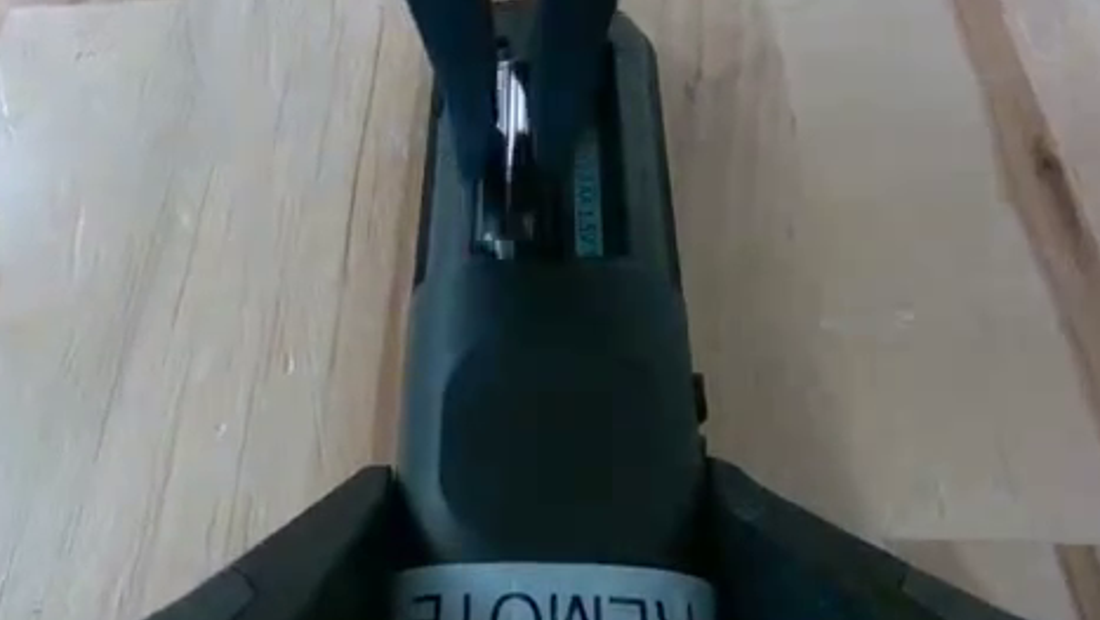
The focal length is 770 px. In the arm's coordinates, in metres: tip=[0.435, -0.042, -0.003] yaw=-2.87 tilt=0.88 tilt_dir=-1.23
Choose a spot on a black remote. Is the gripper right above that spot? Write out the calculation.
Black remote: at (545, 411)
Where the gripper would land: (537, 502)
Gap right in the picture ≈ 0.002 m
Gap up in the picture ≈ 0.005 m
Picture right, in the arm's axes = (cos(yaw), sin(yaw)) = (cos(-2.87), sin(-2.87)) = (-0.963, -0.268)
Picture up, in the arm's axes = (-sin(yaw), cos(yaw)) = (0.268, -0.963)
Move = gap right × picture right + gap up × picture up = 0.002 × (-0.963, -0.268) + 0.005 × (0.268, -0.963) = (-0.001, -0.005) m
Goal = tip + move = (0.435, -0.042) + (-0.001, -0.005) = (0.434, -0.047) m
Distance to move = √((-0.001)² + (-0.005)²) = 0.005 m
Lined up (within 0.02 m)? 0.005 < 0.02, so yes
